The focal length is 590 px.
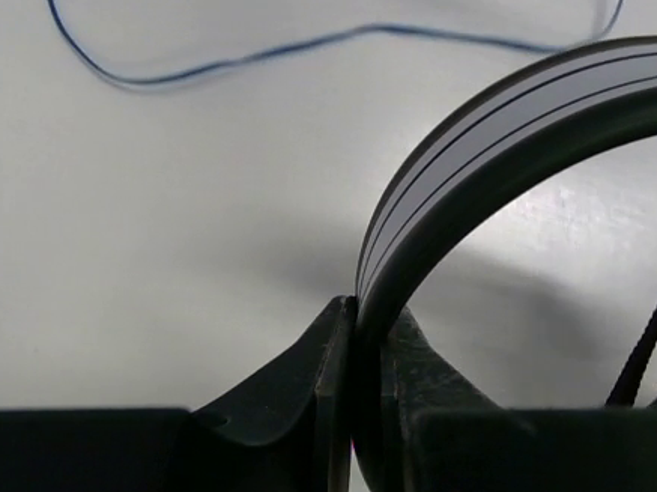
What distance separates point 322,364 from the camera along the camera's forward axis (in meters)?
0.100

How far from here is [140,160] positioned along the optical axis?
25.6cm

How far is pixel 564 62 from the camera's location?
11.2 cm

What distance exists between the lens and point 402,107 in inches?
10.31

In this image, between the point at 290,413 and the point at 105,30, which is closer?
the point at 290,413

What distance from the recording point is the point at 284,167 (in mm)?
258

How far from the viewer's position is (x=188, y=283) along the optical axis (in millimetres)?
253

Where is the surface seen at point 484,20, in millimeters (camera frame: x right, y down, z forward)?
(72, -105, 266)

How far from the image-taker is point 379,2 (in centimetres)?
26.5

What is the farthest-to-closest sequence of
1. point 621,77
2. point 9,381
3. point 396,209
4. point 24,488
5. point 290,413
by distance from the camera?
point 9,381 → point 396,209 → point 621,77 → point 290,413 → point 24,488

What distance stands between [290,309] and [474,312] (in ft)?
0.264

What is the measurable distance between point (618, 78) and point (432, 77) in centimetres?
17.1

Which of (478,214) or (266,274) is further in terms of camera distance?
(266,274)

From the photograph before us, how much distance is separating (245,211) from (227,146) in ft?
0.095

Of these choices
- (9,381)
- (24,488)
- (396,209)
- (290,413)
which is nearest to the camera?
(24,488)

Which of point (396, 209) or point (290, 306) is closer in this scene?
point (396, 209)

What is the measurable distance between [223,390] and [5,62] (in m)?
0.163

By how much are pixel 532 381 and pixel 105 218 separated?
0.197m

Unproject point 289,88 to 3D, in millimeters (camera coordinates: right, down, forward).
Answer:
(-17, -69, 261)

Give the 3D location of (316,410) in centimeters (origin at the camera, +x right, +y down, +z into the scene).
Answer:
(-0.2, 2.2, 8.1)

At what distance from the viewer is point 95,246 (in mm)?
253

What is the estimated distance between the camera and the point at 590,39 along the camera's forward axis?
268mm

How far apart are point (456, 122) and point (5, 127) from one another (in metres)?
0.209
